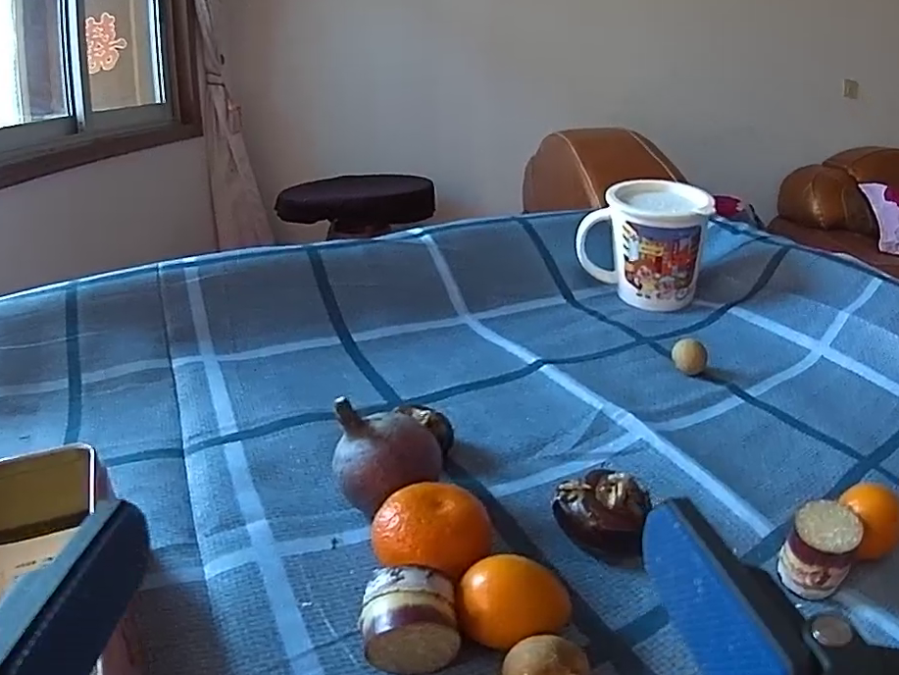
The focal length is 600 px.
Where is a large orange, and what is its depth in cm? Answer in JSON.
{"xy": [435, 526], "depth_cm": 21.8}
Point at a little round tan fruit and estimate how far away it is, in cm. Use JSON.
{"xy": [544, 667], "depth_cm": 16.3}
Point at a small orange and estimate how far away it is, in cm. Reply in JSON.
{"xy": [511, 597], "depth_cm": 18.8}
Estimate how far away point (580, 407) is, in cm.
34.7
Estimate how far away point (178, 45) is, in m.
2.109
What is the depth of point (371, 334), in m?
0.466
